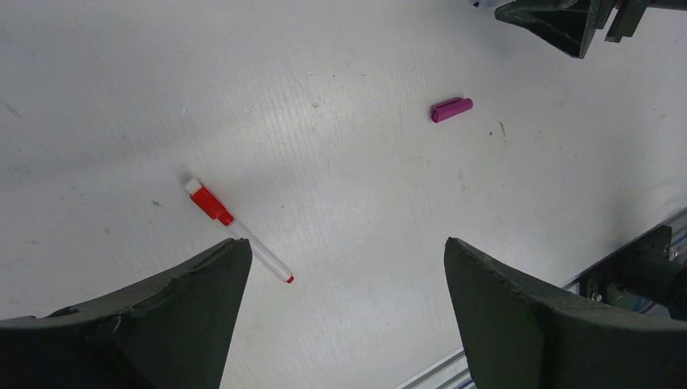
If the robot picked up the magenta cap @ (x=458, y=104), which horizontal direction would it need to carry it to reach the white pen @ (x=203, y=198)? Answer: left
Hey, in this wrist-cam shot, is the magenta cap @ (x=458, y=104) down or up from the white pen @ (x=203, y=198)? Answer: up
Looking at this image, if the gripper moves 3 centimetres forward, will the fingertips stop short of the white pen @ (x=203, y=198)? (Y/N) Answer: Y
